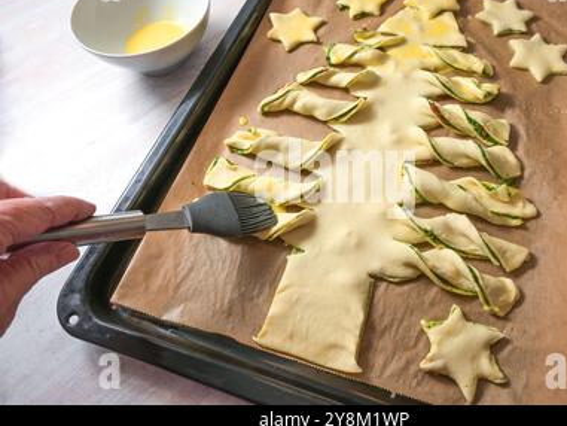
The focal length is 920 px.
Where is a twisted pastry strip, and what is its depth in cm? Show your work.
Pixel: (454, 277)
Edges: (386, 265), (518, 297)
Span in pixels = √((518 − 386)² + (297 − 265)²) = 136 px
True span ≈ 8.6 cm
Depth = focal length × true span ÷ span in pixels = 920 × 8.6 ÷ 136 = 58.2 cm
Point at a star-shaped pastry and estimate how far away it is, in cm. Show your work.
Pixel: (462, 352)
Edges: (432, 320), (496, 383)
Span in pixels = √((496 − 432)² + (383 − 320)²) = 90 px
True span ≈ 5.4 cm
Depth = focal length × true span ÷ span in pixels = 920 × 5.4 ÷ 90 = 55.2 cm
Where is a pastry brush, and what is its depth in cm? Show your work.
Pixel: (189, 216)
Edges: (26, 243), (273, 213)
Span in pixels = √((273 − 26)² + (243 − 213)²) = 249 px
True span ≈ 16.0 cm
Depth = focal length × true span ÷ span in pixels = 920 × 16.0 ÷ 249 = 59.1 cm
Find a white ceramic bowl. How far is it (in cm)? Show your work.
Pixel: (139, 11)
Edges: (72, 30), (209, 0)
Span in pixels = √((209 − 72)² + (30 − 0)²) = 140 px
True span ≈ 11.1 cm
Depth = focal length × true span ÷ span in pixels = 920 × 11.1 ÷ 140 = 72.9 cm
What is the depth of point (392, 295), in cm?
58.9
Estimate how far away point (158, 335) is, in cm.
57.3
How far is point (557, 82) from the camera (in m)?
0.685
